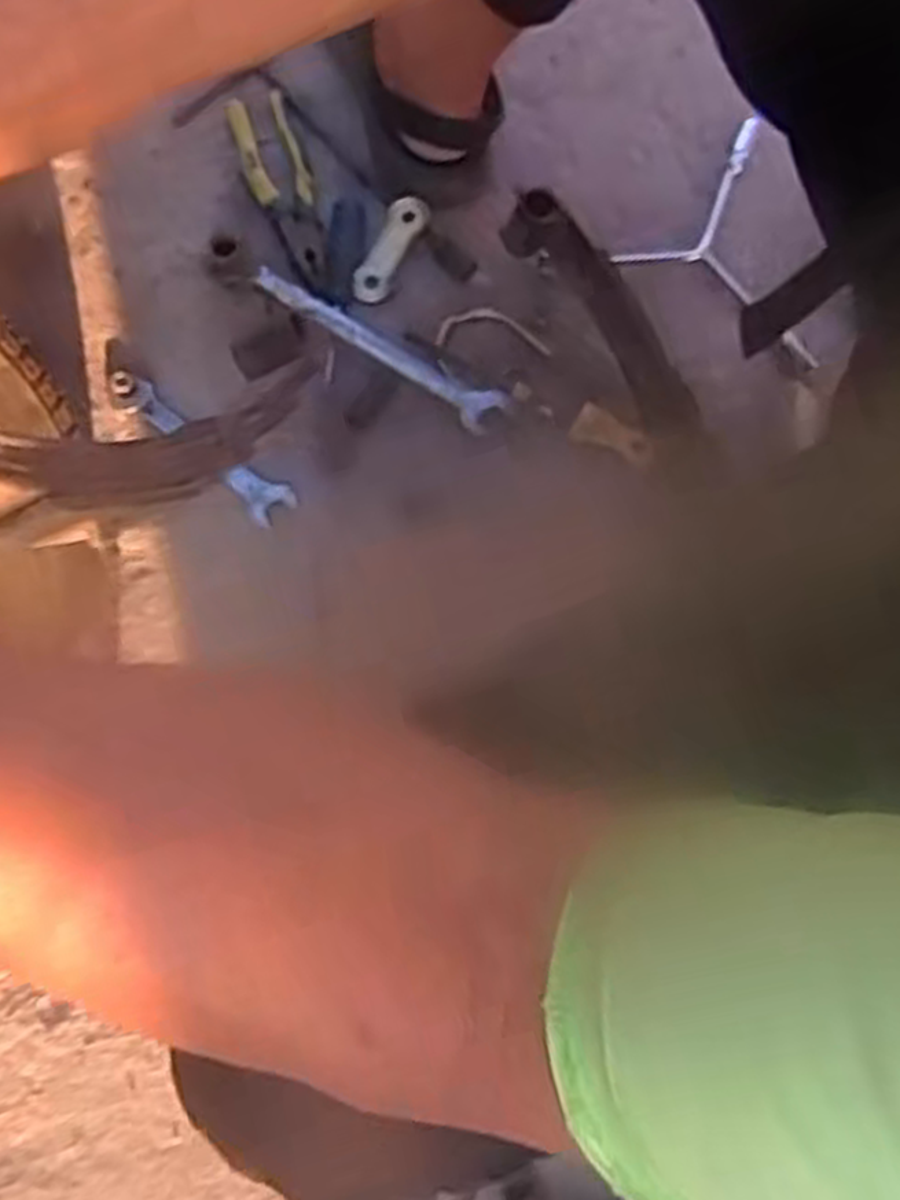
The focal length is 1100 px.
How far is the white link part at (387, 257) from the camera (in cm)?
90.0
